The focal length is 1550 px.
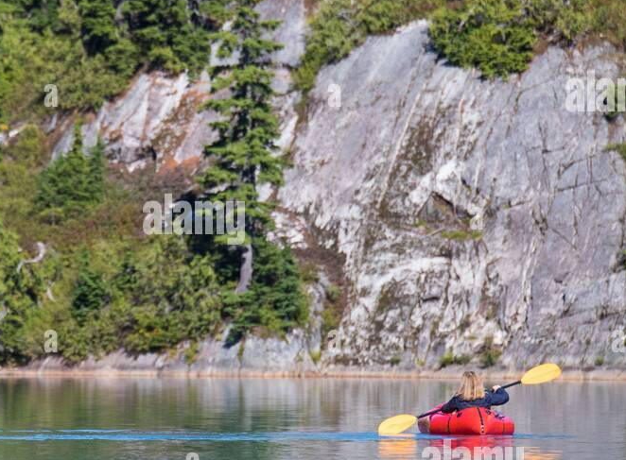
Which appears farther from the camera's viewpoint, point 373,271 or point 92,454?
point 373,271

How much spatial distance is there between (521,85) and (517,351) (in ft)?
47.2

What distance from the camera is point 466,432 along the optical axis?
42.0 meters

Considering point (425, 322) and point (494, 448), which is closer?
point (494, 448)

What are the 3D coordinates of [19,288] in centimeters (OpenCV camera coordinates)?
(-1427, 285, 7445)

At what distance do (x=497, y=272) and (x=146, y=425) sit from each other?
106 feet

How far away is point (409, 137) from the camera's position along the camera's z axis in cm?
7929

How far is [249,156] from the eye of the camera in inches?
2912

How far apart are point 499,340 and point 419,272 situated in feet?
17.2

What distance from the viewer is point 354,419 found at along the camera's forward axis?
47529 millimetres

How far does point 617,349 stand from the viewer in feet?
233

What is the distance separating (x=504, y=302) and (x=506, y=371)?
12.8 feet

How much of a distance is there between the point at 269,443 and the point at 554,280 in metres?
35.2

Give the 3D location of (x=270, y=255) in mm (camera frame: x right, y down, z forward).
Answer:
(-1991, 1209, 73305)

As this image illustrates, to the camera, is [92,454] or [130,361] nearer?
[92,454]

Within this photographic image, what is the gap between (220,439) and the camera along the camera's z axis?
41009 mm

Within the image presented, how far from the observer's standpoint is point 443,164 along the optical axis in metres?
77.8

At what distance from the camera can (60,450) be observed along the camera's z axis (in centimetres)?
3855

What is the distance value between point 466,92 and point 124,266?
63.9 feet

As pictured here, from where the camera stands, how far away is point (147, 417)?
1891 inches

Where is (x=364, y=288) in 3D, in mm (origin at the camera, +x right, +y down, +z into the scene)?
(2464, 2817, 74617)
